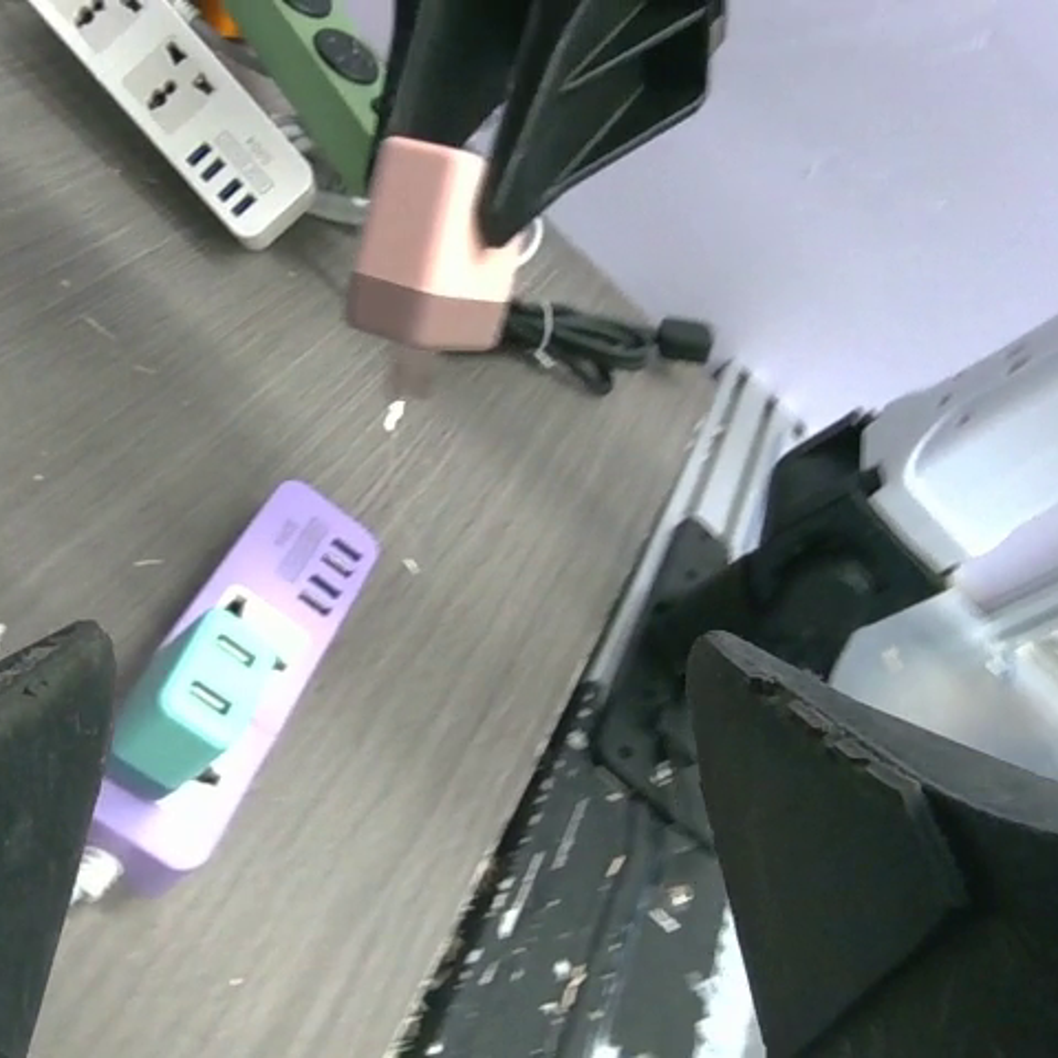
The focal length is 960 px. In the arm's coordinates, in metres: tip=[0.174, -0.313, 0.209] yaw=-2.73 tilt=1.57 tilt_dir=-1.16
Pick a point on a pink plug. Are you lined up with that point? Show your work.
Pink plug: pixel (433, 276)
Where the gripper would land, going straight down: (53, 954)
Gap right in the picture ≈ 0.007 m
Gap up in the picture ≈ 0.104 m
Picture right, in the arm's axes = (cos(yaw), sin(yaw)) = (cos(-2.73), sin(-2.73)) = (-0.916, -0.400)
Picture up, in the arm's axes = (-sin(yaw), cos(yaw)) = (0.400, -0.916)
Move = gap right * picture right + gap up * picture up = 0.007 * (-0.916, -0.400) + 0.104 * (0.400, -0.916) = (0.035, -0.098) m
New position = tip + move = (0.174, -0.313) + (0.035, -0.098) = (0.209, -0.411) m
Length of the move = sqrt(0.035^2 + (-0.098)^2) = 0.104 m
Lined up (within 0.02 m)? 0.104 >= 0.02, so no
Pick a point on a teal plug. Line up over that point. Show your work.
Teal plug: pixel (203, 695)
Where the gripper would land, going straight down: (53, 954)
Gap right in the picture ≈ 0.006 m
Gap up in the picture ≈ 0.049 m
Picture right, in the arm's axes = (cos(yaw), sin(yaw)) = (cos(-2.73), sin(-2.73)) = (-0.916, -0.400)
Picture up, in the arm's axes = (-sin(yaw), cos(yaw)) = (0.400, -0.916)
Move = gap right * picture right + gap up * picture up = 0.006 * (-0.916, -0.400) + 0.049 * (0.400, -0.916) = (0.014, -0.047) m
New position = tip + move = (0.174, -0.313) + (0.014, -0.047) = (0.188, -0.360) m
Length of the move = sqrt(0.014^2 + (-0.047)^2) = 0.049 m
Already lined up (within 0.02 m)? 0.049 >= 0.02, so no
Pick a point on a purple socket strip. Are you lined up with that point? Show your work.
Purple socket strip: pixel (316, 552)
Where the gripper would land, going straight down: (53, 954)
Gap right in the picture ≈ 0.055 m
Gap up in the picture ≈ 0.147 m
Picture right, in the arm's axes = (cos(yaw), sin(yaw)) = (cos(-2.73), sin(-2.73)) = (-0.916, -0.400)
Picture up, in the arm's axes = (-sin(yaw), cos(yaw)) = (0.400, -0.916)
Move = gap right * picture right + gap up * picture up = 0.055 * (-0.916, -0.400) + 0.147 * (0.400, -0.916) = (0.008, -0.157) m
New position = tip + move = (0.174, -0.313) + (0.008, -0.157) = (0.182, -0.470) m
Length of the move = sqrt(0.008^2 + (-0.157)^2) = 0.157 m
Lined up (within 0.02 m)? 0.157 >= 0.02, so no
